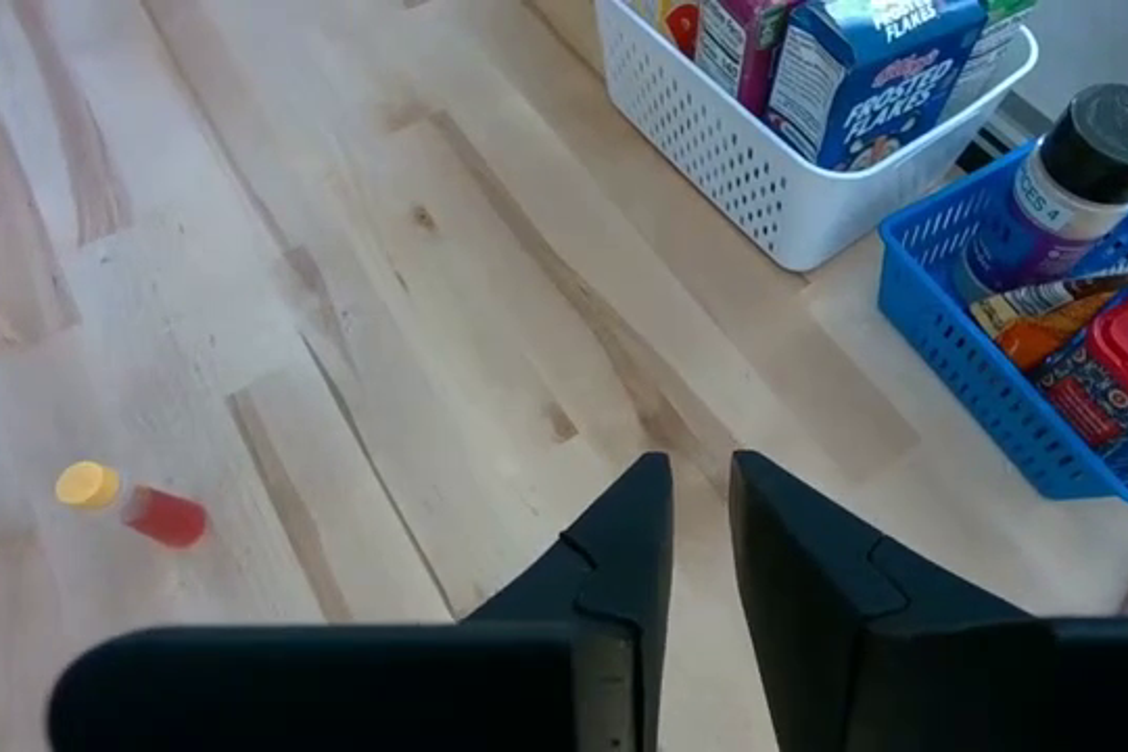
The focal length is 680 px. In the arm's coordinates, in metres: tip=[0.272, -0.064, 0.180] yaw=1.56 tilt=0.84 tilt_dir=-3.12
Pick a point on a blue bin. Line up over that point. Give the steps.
Blue bin: at (930, 230)
Spot straight below the gripper: (690, 635)
Offset right in the image ≈ 0.117 m
Offset up in the image ≈ 0.177 m
Image right, in the arm's axes = (cos(yaw), sin(yaw)) = (cos(1.56), sin(1.56)) = (0.011, 1.000)
Image up, in the arm's axes = (-sin(yaw), cos(yaw)) = (-1.000, 0.011)
Move = offset right × image right + offset up × image up = 0.117 × (0.011, 1.000) + 0.177 × (-1.000, 0.011) = (-0.176, 0.119) m
Goal = tip + move = (0.272, -0.064) + (-0.176, 0.119) = (0.096, 0.055) m
Distance to move = √((-0.176)² + 0.119²) = 0.212 m
Already lined up (within 0.02 m)? 0.212 ≥ 0.02, so no
